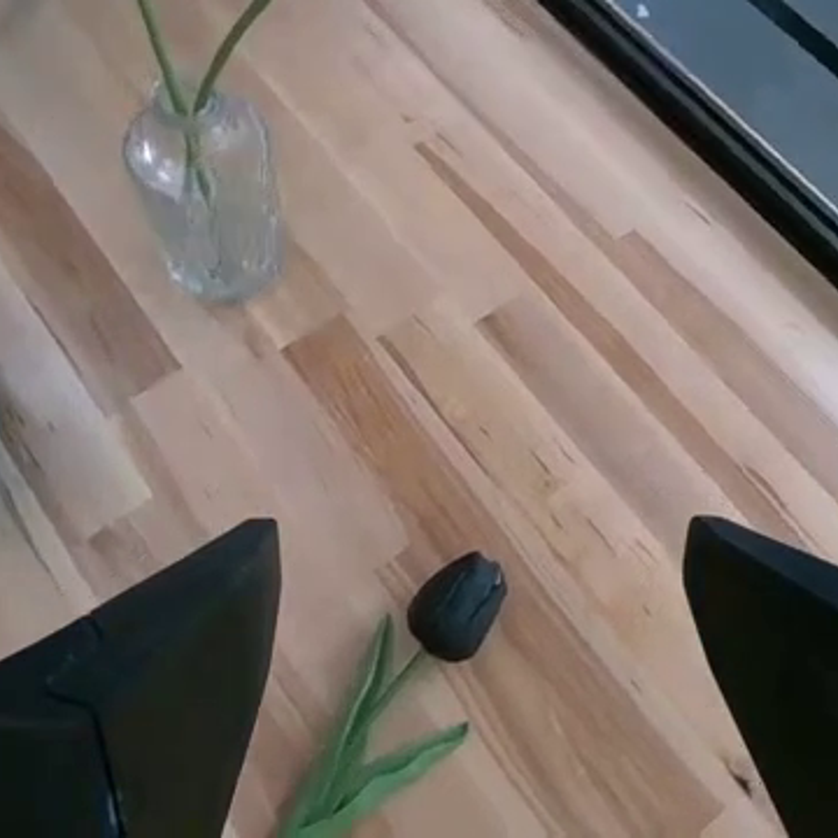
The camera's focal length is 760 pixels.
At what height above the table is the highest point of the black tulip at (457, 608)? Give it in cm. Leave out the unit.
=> 2.6
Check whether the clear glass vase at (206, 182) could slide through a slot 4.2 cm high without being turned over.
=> No.
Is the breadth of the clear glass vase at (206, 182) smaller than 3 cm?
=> No.
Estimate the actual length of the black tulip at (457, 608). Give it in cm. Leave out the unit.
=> 4.5
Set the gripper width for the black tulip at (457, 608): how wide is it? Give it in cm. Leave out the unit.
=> 3.2
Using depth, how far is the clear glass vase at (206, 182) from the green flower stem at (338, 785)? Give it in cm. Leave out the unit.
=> 25.8
